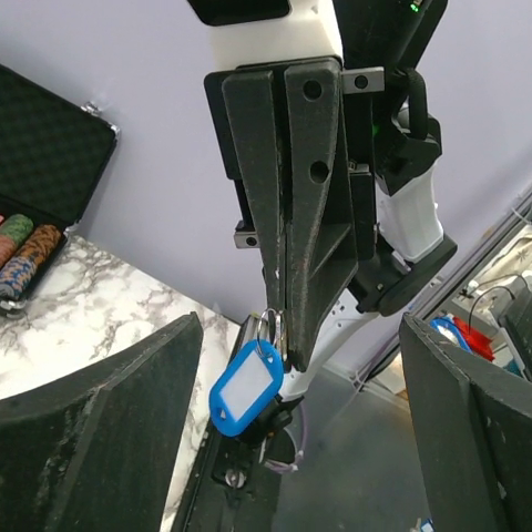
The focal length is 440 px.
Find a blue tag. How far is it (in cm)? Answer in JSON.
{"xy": [252, 379], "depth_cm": 15.6}
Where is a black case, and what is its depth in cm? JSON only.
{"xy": [34, 150], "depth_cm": 74.5}
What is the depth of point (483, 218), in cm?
84.1
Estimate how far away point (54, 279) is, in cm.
73.7
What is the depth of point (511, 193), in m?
0.813
